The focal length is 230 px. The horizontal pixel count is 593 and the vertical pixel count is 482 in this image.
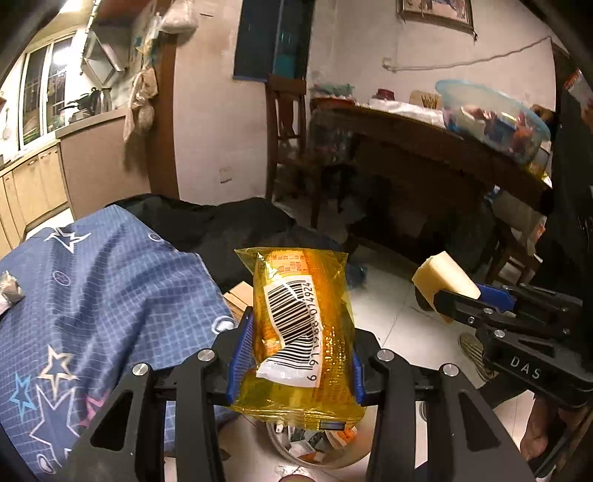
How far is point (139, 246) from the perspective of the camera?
0.377 m

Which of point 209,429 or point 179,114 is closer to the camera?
point 209,429

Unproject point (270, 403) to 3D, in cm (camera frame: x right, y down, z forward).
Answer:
(-1.1, 6.5, 8.2)

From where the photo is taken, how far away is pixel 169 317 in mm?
277

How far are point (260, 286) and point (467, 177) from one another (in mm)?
689

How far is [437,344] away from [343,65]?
1.916 meters

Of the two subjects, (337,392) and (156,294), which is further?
(156,294)

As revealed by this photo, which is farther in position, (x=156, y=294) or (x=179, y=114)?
(x=179, y=114)

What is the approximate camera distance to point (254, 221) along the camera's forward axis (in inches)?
41.28

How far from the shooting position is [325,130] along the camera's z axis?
4.715 ft

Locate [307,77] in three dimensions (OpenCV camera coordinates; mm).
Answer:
(94, -1361, 1382)

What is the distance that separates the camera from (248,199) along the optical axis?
3.980 ft

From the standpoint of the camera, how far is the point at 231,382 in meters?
0.065

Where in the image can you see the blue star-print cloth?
(92, 296)

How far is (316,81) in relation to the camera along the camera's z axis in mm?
1367

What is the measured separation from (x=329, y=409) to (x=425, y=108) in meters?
1.255

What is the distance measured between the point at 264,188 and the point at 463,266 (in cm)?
138.1

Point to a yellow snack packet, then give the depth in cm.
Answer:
(300, 333), 9.3 cm

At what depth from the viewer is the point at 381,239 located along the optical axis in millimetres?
1024
